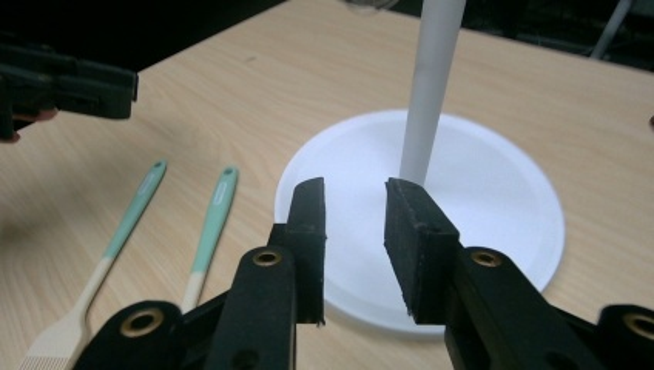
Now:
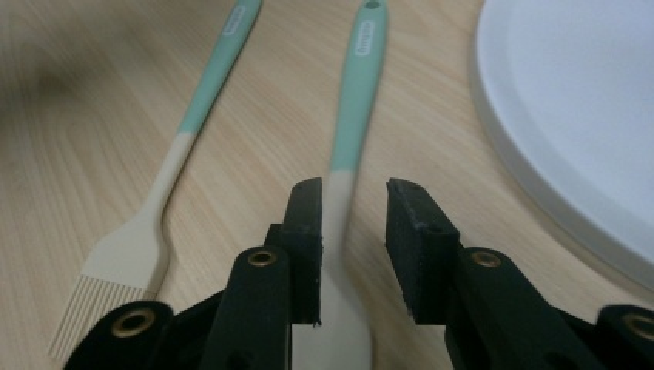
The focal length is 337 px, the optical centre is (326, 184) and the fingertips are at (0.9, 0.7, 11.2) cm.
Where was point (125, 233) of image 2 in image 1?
[59, 326]
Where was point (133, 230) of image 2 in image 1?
[65, 323]
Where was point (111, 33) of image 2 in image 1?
[63, 194]
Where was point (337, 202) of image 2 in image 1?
[193, 291]
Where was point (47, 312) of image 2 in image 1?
out of view
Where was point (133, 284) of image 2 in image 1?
[61, 358]
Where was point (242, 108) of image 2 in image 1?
[146, 239]
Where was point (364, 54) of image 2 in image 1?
[218, 203]
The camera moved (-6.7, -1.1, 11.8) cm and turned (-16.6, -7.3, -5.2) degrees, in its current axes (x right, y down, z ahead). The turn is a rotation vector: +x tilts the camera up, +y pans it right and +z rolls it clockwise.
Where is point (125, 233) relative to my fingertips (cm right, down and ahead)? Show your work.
Match in image 1: (59, 326)
Lens distortion: small
Without the rotation = (59, 326) rotated by (16.6, 7.3, 5.2) degrees = (130, 195)
Disparity in y = 195 − 233 = -38 px
Pixels from centre = 195 − 184 = 11 px
Depth = (focal length × move down − pixels from centre × move ahead) / disparity = (337 × (-1.1) − 11 × 11.8) / (-38) = (-370.7 − 129.8) / (-38) = -500.5 / (-38) = 13.2 cm
Right of the camera = (x − centre x) × depth / focal length = (125 − 326) × 13.2 / 337 = -7.9 cm
Down from the camera = (y − centre y) × depth / focal length = (233 − 184) × 13.2 / 337 = 1.9 cm
Offset = (right, down, depth) − fingertips = (-7.9, 1.9, 13.2) − (0.9, 0.7, 11.2) = (-8.8, 1.2, 2.0) cm
Between the fingers? no
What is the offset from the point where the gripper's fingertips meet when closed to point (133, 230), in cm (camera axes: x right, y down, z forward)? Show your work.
Match in image 1: (65, 323)
Lens distortion: small
Without the rotation = (65, 323) rotated by (16.6, 7.3, 5.2) degrees = (135, 193)
Disparity in y = 193 − 230 = -37 px
Pixels from centre = 193 − 184 = 9 px
Depth = (focal length × move down − pixels from centre × move ahead) / disparity = (337 × (-1.1) − 9 × 11.8) / (-37) = (-370.7 − 106.2) / (-37) = -476.9 / (-37) = 12.9 cm
Right of the camera = (x − centre x) × depth / focal length = (133 − 326) × 12.9 / 337 = -7.4 cm
Down from the camera = (y − centre y) × depth / focal length = (230 − 184) × 12.9 / 337 = 1.8 cm
Offset = (right, down, depth) − fingertips = (-7.4, 1.8, 12.9) − (0.9, 0.7, 11.2) = (-8.3, 1.1, 1.7) cm
Between the fingers? no
